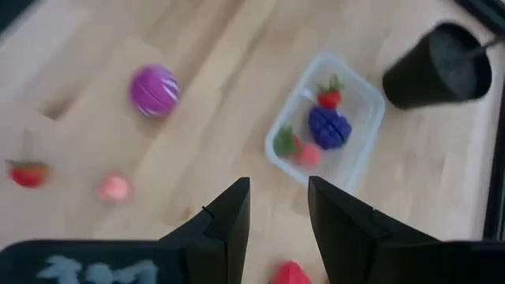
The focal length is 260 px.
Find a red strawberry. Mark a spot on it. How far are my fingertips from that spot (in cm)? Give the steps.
Where the fingertips would meet: at (277, 186), depth ≈ 10.9 cm
Red strawberry: at (28, 173), depth ≈ 23.6 cm
Forward = object depth − fingertip depth = 23.6 − 10.9 = 12.7 cm
Right of the fingertips ≈ -22.0 cm
Down from the fingertips ≈ 1.0 cm
Total distance = √(forward² + right² + down²) = √(12.7² + (-22.0)² + 1.0²) = 25.4 cm
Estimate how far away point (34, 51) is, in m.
0.271
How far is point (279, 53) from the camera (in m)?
0.372
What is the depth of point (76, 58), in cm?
28.3
